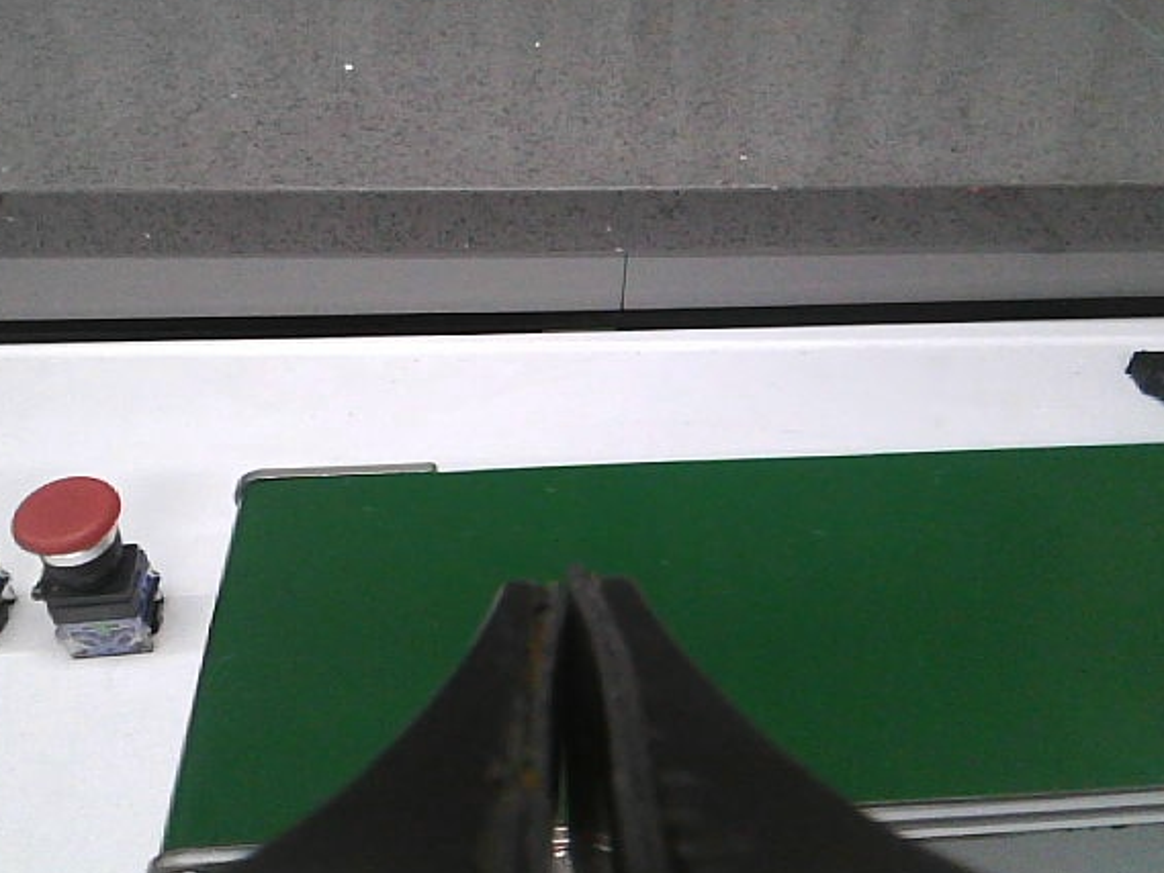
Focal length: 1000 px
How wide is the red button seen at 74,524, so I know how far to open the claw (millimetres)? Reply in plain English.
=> The red button seen at 74,524 measures 38 millimetres across.
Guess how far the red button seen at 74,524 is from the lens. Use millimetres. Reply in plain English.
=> The red button seen at 74,524 has a depth from the camera of 379 millimetres.
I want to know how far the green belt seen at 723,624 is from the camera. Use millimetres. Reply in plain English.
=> The z-distance from the camera to the green belt seen at 723,624 is 355 millimetres.
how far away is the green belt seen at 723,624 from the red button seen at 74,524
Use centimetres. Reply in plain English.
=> The real-world distance between the red button seen at 74,524 and the green belt seen at 723,624 is approximately 24.3 centimetres.
